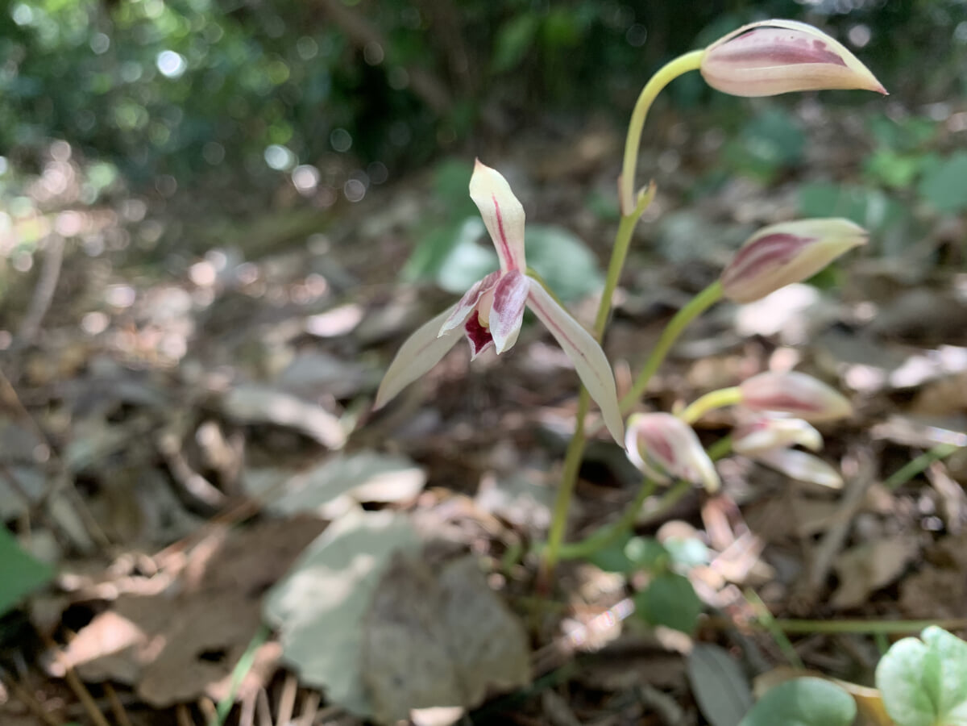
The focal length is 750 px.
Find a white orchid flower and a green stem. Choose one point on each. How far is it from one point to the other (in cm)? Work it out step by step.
White orchid flower: pixel (503, 310), depth ≈ 9.4 cm
Green stem: pixel (608, 290), depth ≈ 10.9 cm
Offset across the image ≈ 1.6 cm
Depth offset = 10.9 - 9.4 = 1.5 cm
Total distance = √(offset across the image² + depth offset²) = √(1.6² + 1.5²) = 2.2 cm
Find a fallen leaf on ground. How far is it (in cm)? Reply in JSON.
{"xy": [193, 620], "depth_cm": 13.7}
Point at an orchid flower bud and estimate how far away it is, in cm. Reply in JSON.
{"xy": [782, 61], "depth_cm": 9.6}
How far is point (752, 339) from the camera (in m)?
0.193
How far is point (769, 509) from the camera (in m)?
0.152
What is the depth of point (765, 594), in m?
0.135
